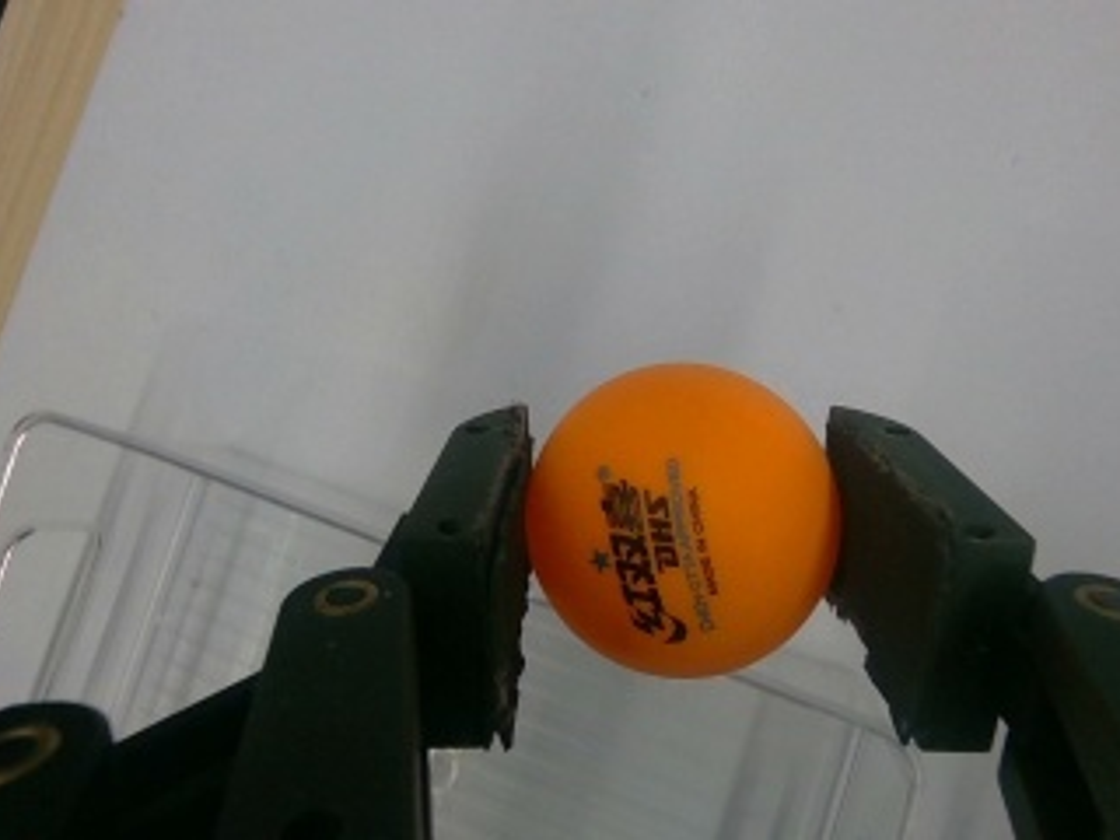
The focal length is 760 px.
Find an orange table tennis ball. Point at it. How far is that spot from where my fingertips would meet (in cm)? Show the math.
Where the fingertips would meet: pixel (677, 470), depth ≈ 11.4 cm
Orange table tennis ball: pixel (680, 502), depth ≈ 7.5 cm
Forward = object depth - fingertip depth = 7.5 - 11.4 = -3.9 cm
Right of the fingertips ≈ -0.3 cm
Down from the fingertips ≈ 0.1 cm
Straight-line distance = √(forward² + right² + down²) = √((-3.9)² + (-0.3)² + 0.1²) = 3.9 cm
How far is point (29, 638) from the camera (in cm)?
31.2
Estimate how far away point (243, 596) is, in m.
0.29
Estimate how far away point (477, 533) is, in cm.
7.1
